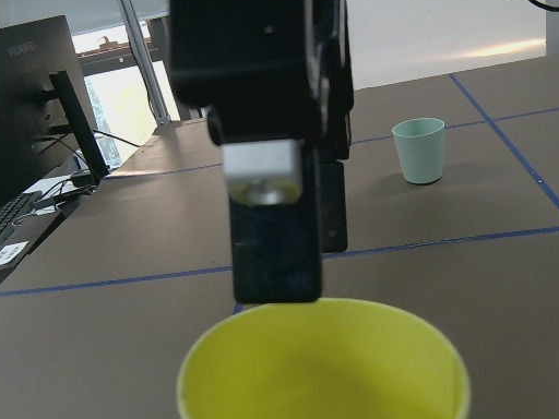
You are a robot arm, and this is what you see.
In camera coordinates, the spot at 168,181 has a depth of 39.9 inches.
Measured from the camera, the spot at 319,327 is 6.5 inches away.
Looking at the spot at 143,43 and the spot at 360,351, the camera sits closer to the spot at 360,351.
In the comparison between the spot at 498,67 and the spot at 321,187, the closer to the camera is the spot at 321,187.
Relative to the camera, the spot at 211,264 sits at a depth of 27.3 inches.
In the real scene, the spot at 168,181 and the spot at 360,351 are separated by 35.0 inches, point to point.
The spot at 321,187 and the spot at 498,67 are 47.3 inches apart.
